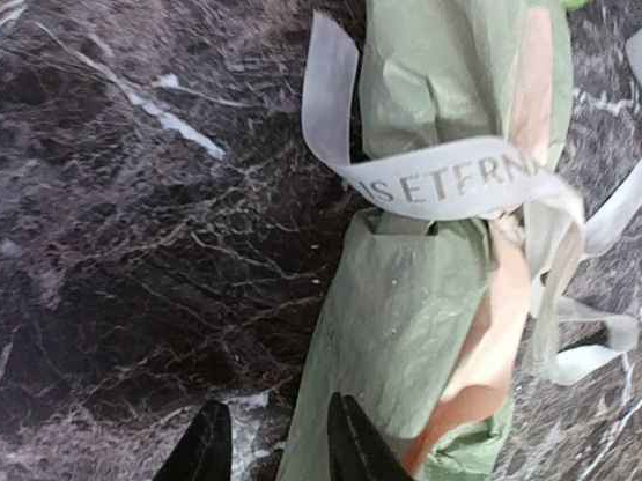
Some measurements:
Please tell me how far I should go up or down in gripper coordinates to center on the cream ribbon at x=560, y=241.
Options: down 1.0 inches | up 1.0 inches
up 1.0 inches
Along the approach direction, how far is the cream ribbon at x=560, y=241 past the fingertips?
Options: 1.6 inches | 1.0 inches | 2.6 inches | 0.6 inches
1.6 inches
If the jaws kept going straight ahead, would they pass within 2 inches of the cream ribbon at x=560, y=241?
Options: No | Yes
No
